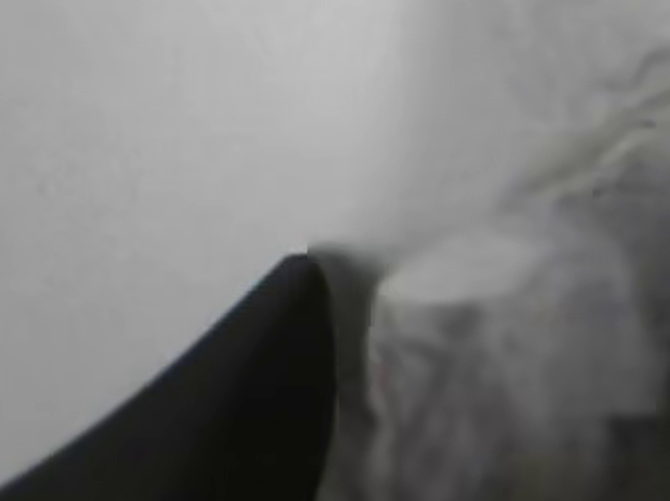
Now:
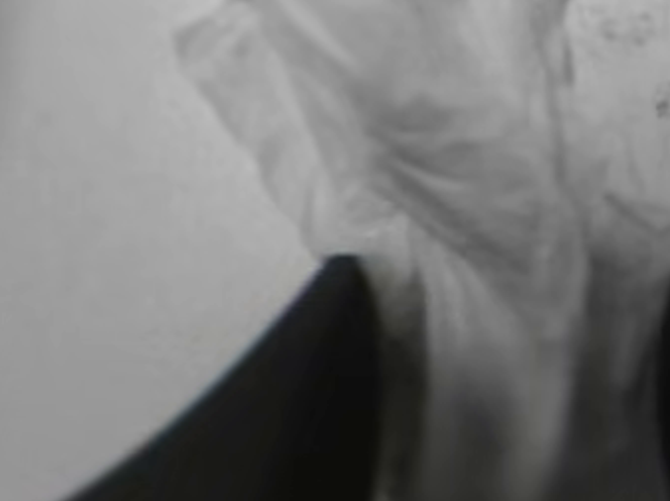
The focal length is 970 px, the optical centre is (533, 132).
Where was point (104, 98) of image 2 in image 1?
out of view
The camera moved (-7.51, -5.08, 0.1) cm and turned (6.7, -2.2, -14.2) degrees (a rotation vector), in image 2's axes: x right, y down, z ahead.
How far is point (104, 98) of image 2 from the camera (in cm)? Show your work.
Match in image 1: out of view, so can't triangulate
Estimated depth ≈ 10.6 cm
